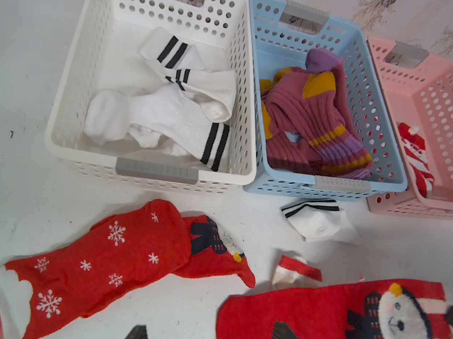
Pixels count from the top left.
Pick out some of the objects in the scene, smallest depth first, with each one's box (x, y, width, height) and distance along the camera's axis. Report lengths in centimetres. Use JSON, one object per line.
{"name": "red christmas sock", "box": [174, 215, 81, 73], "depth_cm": 28.3}
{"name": "white sock", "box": [85, 84, 145, 88], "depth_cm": 28.8}
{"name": "white sock", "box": [281, 200, 78, 44], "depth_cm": 33.6}
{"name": "white sock", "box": [140, 28, 97, 94], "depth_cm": 39.4}
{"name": "red christmas sock", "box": [399, 123, 36, 75], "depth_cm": 45.8}

